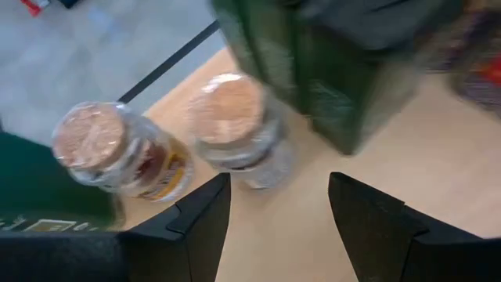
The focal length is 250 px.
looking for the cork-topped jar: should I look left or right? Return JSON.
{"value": "left"}

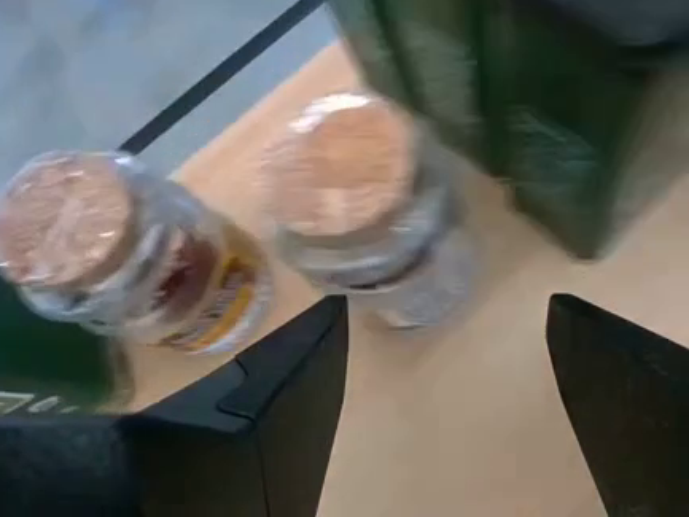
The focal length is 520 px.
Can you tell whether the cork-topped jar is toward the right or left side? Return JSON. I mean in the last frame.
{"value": "left"}

